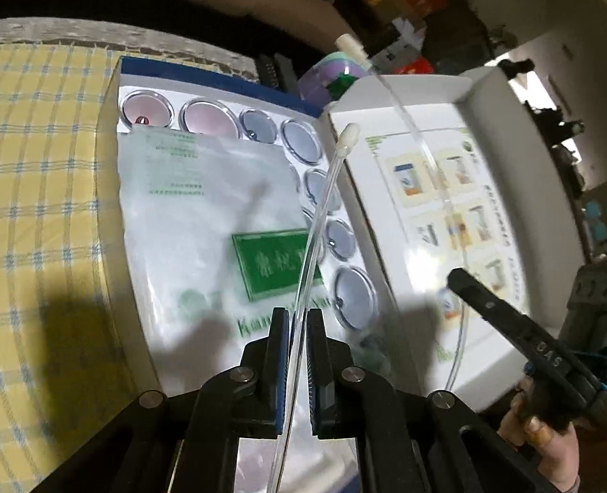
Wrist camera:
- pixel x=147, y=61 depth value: 18.6 cm
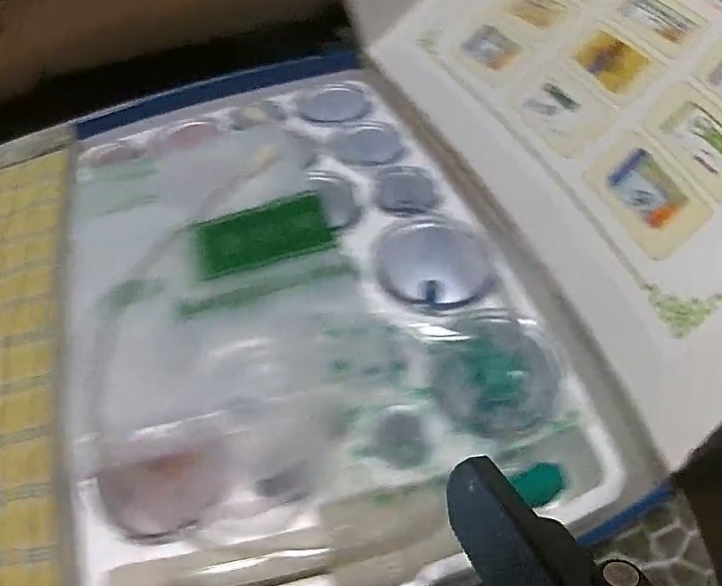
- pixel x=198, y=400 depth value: 25.9 cm
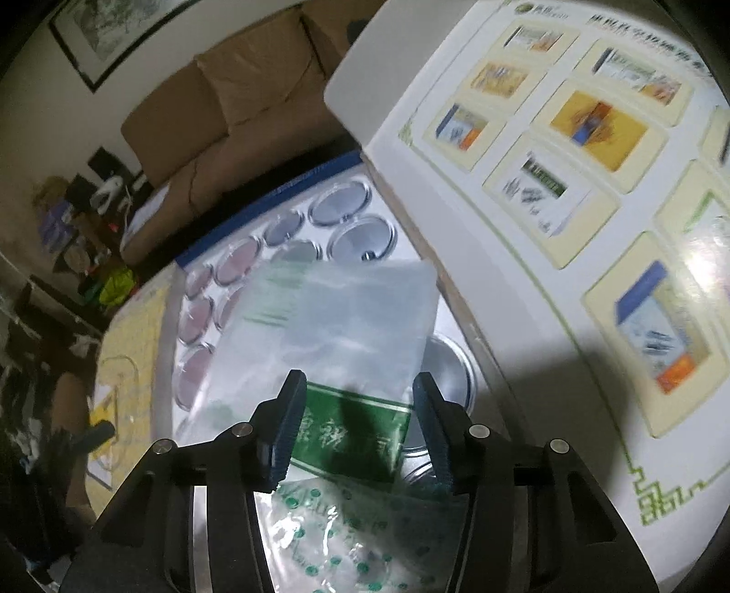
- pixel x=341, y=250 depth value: 23.2 cm
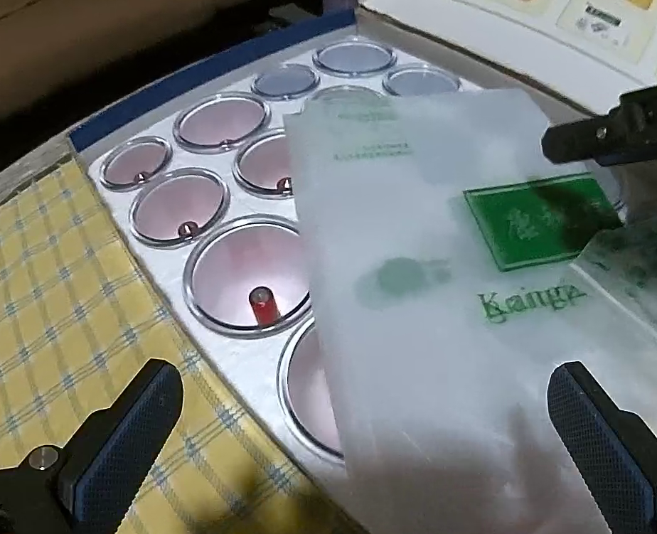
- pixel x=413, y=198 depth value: 21.1 cm
